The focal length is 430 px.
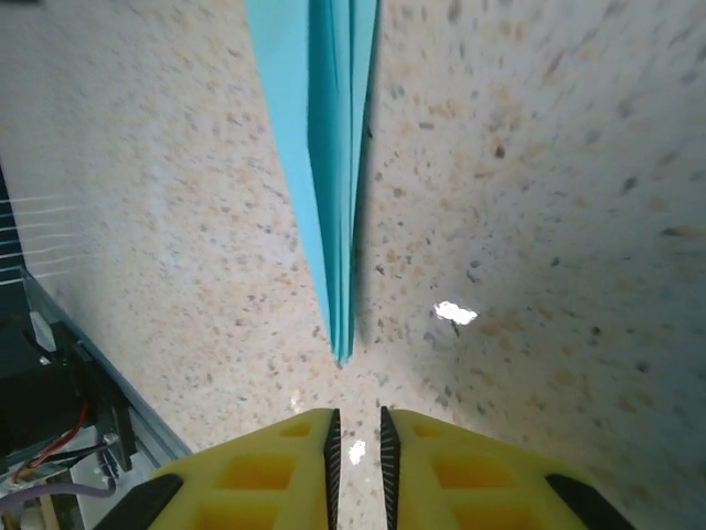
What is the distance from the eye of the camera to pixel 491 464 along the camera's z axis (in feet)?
0.22

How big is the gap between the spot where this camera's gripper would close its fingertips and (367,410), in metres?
0.03

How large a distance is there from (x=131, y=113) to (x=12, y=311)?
1.889ft

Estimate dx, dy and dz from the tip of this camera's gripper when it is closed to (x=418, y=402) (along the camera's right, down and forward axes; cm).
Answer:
(1.5, -0.1, 1.5)

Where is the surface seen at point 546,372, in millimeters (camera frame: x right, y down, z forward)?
(37, 20, 82)

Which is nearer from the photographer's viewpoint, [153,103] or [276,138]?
[276,138]

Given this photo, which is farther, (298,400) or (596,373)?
(298,400)

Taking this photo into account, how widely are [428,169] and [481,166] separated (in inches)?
0.48

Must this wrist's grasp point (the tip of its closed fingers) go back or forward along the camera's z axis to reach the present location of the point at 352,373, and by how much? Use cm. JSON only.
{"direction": "forward", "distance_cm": 3.1}

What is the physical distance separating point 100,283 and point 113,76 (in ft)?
0.51

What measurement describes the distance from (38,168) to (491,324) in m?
0.43

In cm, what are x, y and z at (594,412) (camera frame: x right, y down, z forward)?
(4.3, 2.6, 7.7)

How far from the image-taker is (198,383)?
212 millimetres

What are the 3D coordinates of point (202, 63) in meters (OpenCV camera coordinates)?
(-0.051, -0.069, 0.144)

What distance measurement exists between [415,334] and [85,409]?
0.38m

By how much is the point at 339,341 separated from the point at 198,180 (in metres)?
0.09

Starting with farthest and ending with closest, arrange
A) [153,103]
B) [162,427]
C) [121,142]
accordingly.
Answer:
[162,427]
[121,142]
[153,103]

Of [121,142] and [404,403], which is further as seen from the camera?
[121,142]

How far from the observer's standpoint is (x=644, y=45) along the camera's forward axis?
0.06 meters

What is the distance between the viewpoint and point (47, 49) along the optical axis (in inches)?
10.62

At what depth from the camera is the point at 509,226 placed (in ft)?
0.27

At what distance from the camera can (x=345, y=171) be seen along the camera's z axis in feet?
0.34

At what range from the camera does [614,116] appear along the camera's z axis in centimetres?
6.5

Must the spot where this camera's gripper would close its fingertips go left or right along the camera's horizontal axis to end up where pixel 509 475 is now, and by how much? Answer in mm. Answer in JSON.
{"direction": "right", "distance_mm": 21}

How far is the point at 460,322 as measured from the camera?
0.09 m

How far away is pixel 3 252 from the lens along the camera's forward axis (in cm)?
57.7

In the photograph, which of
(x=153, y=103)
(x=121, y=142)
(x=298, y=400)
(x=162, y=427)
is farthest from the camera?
(x=162, y=427)
